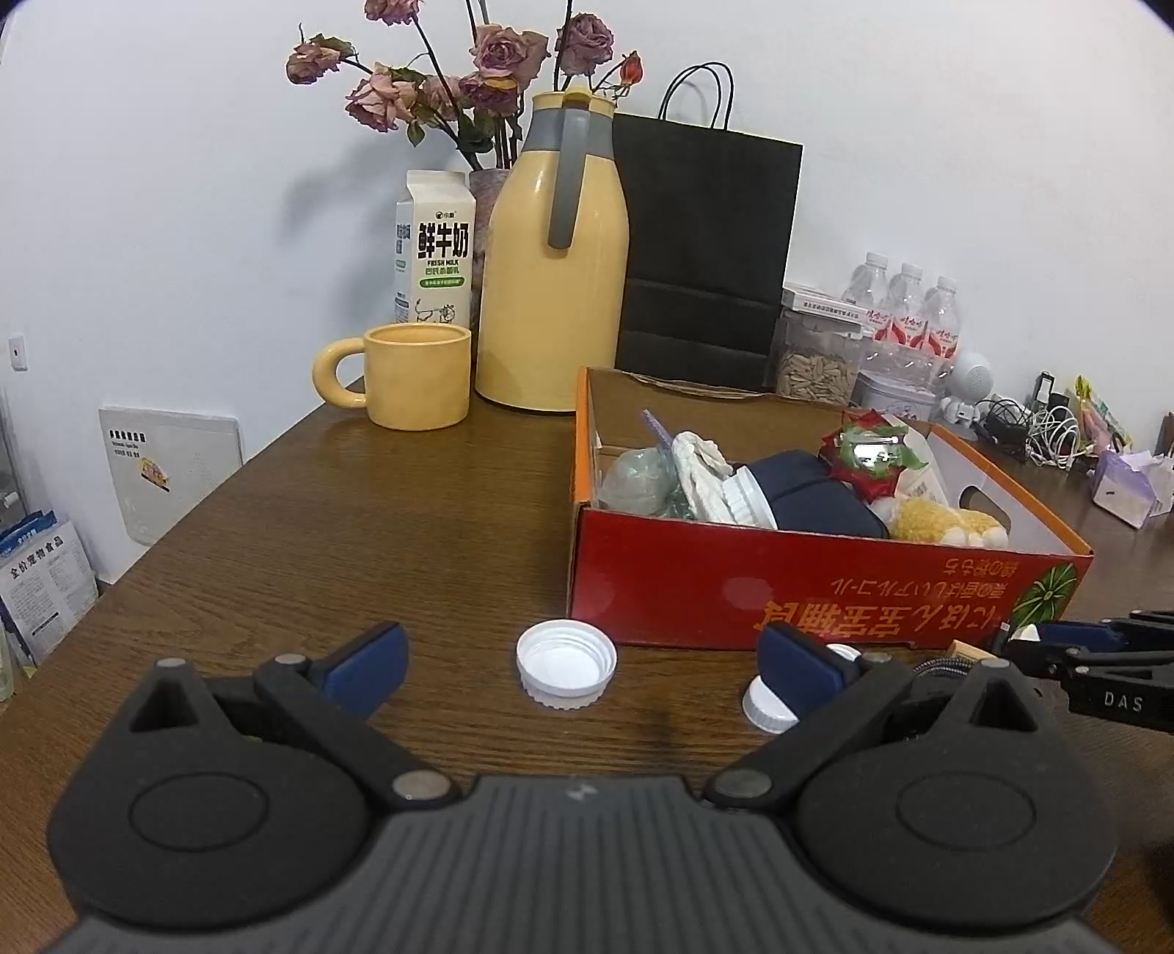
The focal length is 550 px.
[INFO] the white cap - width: 1.6 inches.
